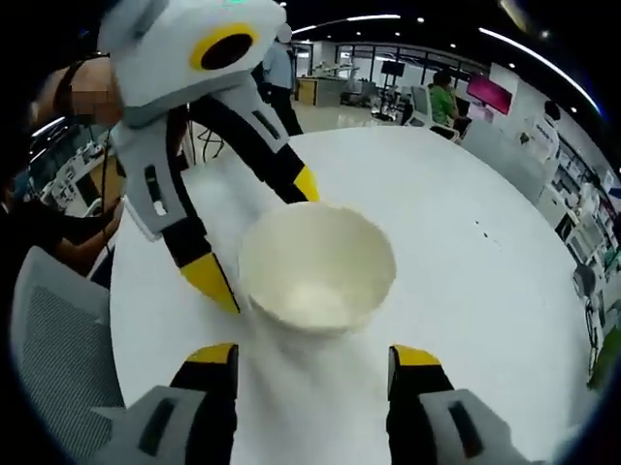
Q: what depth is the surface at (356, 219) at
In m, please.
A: 0.108 m
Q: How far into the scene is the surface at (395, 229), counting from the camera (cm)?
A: 27.8 cm
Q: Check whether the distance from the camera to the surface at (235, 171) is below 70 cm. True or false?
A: true
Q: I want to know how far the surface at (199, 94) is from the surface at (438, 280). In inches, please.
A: 11.7 in
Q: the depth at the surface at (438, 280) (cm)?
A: 22.3 cm
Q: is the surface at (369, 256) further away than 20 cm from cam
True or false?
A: false
